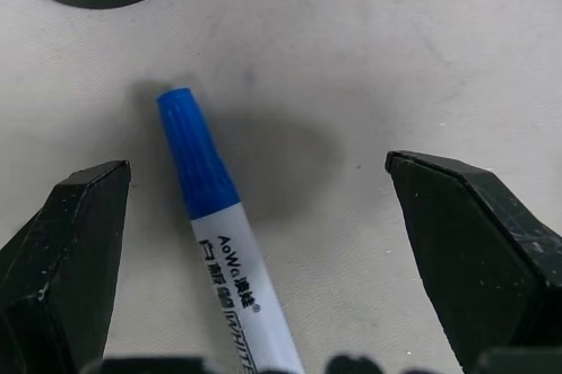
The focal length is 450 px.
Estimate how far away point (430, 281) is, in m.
0.086
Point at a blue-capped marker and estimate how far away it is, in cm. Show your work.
Location: (227, 242)
Edges: (201, 250), (251, 231)
Size in pixels = √((251 - 201)² + (250 - 231)²) = 53 px
True size ≈ 1.3 cm
Depth = focal length × true size / size in pixels = 450 × 1.3 / 53 = 11.0 cm
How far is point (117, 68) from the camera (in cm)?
12.8
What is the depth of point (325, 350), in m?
0.118
